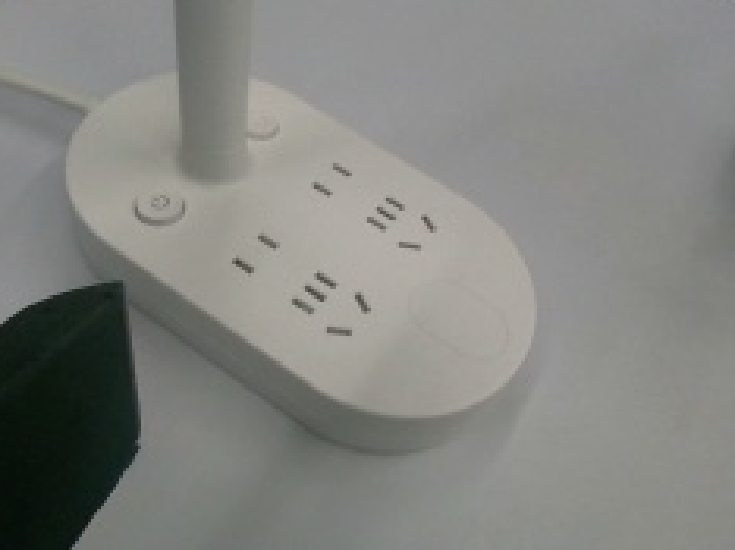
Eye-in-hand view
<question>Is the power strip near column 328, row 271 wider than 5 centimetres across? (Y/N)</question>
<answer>Y.</answer>
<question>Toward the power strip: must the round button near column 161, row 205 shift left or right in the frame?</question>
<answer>right</answer>
